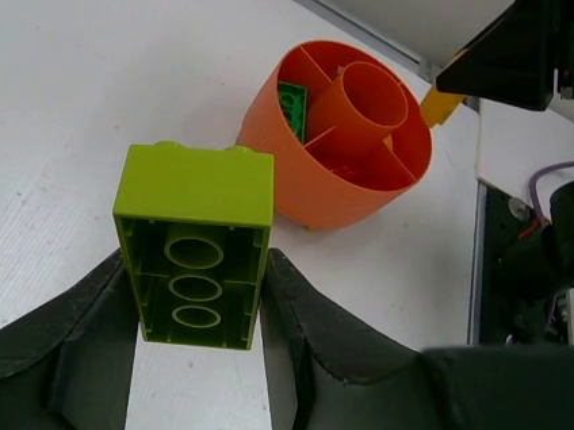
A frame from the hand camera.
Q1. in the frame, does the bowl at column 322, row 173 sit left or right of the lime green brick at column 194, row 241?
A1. Right.

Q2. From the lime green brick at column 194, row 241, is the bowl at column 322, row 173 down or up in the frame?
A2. Up.

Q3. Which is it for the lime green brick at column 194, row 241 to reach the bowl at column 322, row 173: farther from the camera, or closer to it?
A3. Farther.

